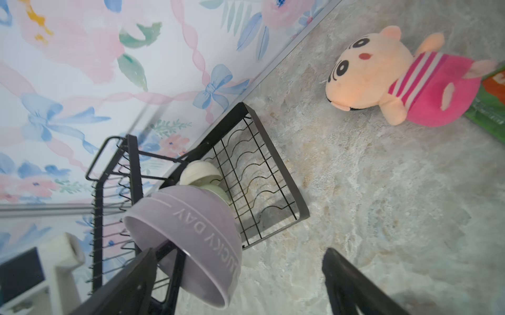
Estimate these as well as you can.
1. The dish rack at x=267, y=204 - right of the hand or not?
Yes.
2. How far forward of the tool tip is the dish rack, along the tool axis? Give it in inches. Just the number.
10.7
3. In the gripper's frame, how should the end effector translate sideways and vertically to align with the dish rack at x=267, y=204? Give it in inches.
2.3 to the right, 7.7 down
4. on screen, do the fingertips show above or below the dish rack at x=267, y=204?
Below.
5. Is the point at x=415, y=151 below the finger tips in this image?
No.
